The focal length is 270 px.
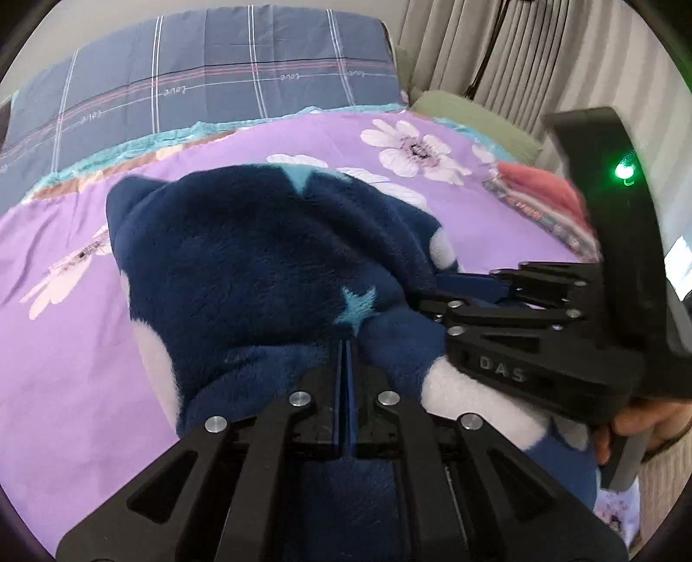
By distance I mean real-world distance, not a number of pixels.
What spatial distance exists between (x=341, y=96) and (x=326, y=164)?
58.0cm

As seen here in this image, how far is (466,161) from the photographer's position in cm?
53.4

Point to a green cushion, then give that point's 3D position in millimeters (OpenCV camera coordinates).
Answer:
(467, 113), at (469, -643, 785)

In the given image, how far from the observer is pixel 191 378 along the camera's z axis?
0.299 feet

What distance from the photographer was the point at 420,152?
19.58 inches

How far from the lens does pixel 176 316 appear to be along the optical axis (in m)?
0.093

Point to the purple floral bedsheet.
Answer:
(65,346)

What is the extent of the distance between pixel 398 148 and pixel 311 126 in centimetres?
17.8

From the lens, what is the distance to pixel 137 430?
0.097 m

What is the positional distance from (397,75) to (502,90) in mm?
439

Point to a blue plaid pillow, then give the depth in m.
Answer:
(216,78), 0.524 m

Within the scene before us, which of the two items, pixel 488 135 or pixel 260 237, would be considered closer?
pixel 260 237

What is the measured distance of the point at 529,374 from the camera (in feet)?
0.231

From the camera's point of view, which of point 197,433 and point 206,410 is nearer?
point 197,433

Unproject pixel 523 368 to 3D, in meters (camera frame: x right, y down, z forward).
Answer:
(0.060, 0.029, 0.072)

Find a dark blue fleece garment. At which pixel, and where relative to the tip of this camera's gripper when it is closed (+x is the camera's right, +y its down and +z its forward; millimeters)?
[260, 268], offset (-36, -40, -20)

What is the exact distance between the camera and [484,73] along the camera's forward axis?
0.743 m

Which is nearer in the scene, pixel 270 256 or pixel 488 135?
pixel 270 256

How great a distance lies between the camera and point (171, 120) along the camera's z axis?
18.98 inches

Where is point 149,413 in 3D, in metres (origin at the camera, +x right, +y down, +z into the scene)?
(-0.109, 0.074, 0.106)

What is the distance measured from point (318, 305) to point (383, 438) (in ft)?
0.220
